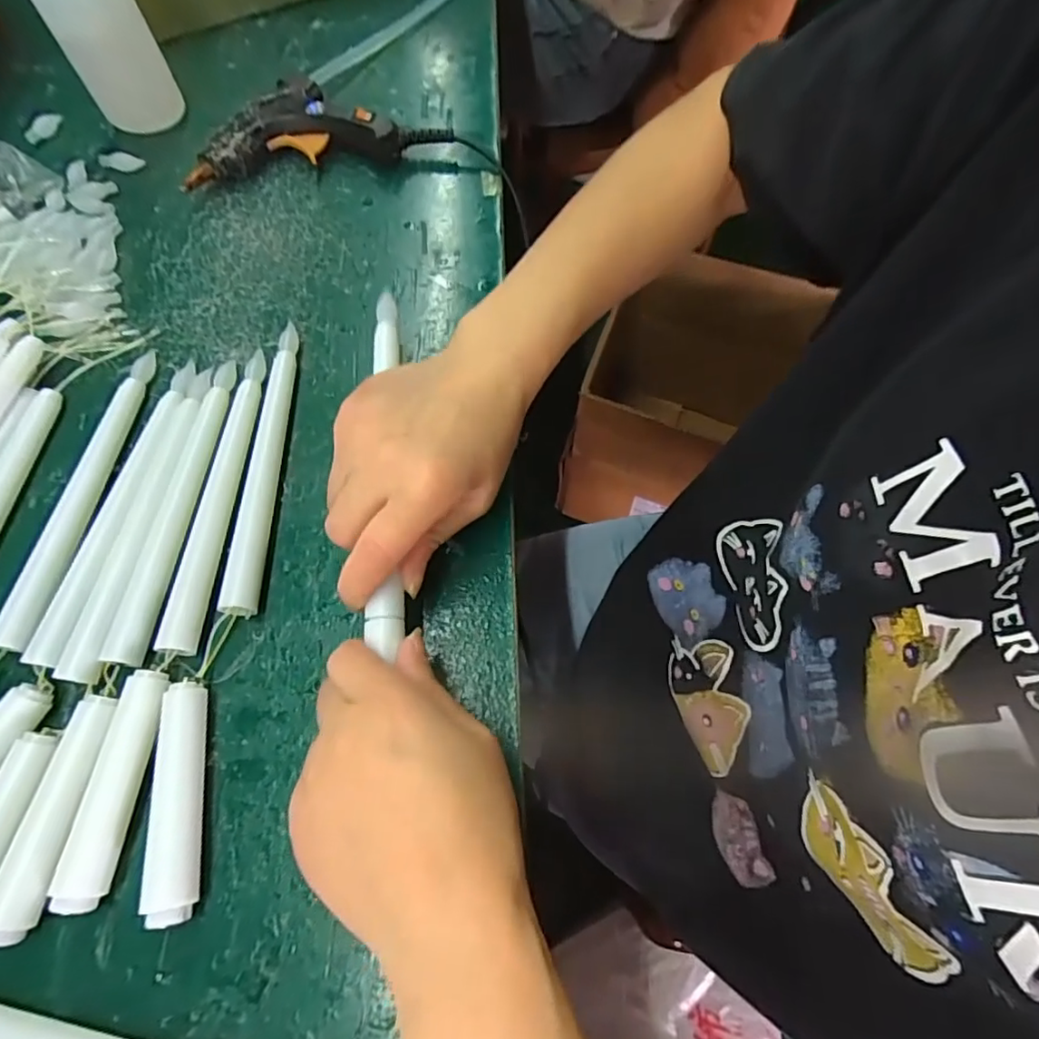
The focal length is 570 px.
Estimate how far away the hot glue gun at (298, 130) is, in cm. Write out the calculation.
Edges: (185, 178), (403, 148)
Real size ≈ 15.2 cm
Size in pixels = sqrt((403 - 185)^2 + (178 - 148)^2) = 220 px
Distance from the camera = focal length * real size / size in pixels = 570 * 15.2 / 220 = 39.4 cm
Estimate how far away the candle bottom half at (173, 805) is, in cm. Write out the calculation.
Edges: (192, 679), (167, 927)
Real size ≈ 10.2 cm
Size in pixels = sqrt((192 - 167)^2 + (927 - 679)^2) = 249 px
Distance from the camera = focal length * real size / size in pixels = 570 * 10.2 / 249 = 23.3 cm
